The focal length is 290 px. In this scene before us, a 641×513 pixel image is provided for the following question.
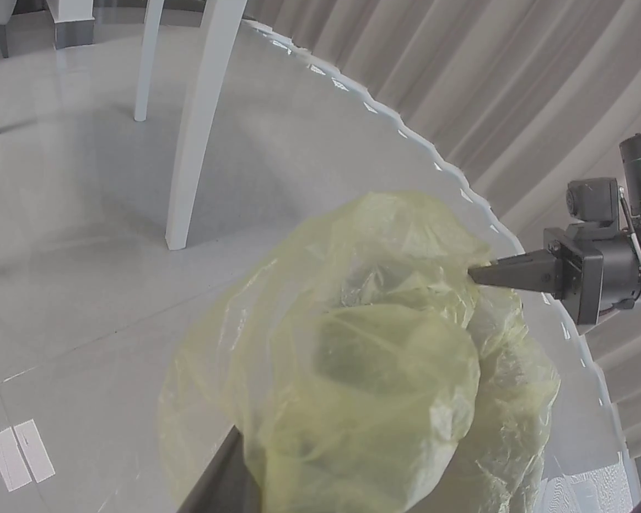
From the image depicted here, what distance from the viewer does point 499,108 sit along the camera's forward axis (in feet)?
3.426

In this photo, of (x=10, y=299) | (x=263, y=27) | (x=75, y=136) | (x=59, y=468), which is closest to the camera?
(x=59, y=468)

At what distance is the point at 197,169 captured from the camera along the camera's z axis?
300mm

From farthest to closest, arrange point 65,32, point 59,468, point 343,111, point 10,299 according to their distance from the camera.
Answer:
point 343,111 → point 65,32 → point 10,299 → point 59,468

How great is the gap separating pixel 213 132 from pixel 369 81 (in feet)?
3.598

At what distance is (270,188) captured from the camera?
0.585 metres

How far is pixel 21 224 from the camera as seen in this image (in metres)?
0.276

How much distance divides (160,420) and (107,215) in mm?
316

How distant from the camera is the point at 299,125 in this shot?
0.840m

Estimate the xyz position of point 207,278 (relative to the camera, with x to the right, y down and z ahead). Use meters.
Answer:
(-0.164, 0.032, 0.395)

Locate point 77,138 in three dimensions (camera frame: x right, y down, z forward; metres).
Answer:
(-0.468, -0.246, 0.414)

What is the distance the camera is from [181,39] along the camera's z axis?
0.964 m

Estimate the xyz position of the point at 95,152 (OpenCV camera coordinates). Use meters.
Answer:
(-0.417, -0.207, 0.417)

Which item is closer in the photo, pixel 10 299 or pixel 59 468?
pixel 59 468

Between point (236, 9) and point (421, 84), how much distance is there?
1.301 metres

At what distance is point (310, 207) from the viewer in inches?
24.14

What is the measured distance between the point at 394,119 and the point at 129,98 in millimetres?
1186

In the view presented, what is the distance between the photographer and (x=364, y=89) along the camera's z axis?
1397 mm

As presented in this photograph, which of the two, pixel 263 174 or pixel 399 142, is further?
pixel 399 142

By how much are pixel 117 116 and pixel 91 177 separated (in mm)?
225

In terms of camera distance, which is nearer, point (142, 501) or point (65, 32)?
point (142, 501)

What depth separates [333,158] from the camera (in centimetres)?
80.2

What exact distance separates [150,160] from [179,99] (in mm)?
304
